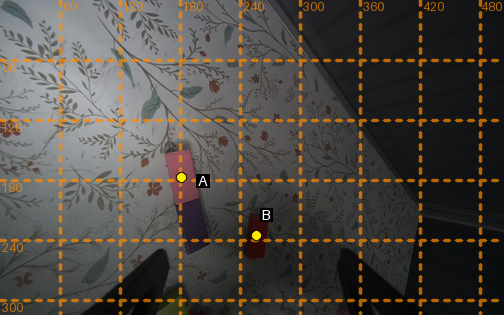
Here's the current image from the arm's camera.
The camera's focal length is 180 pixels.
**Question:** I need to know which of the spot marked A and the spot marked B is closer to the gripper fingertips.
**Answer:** spot marked A

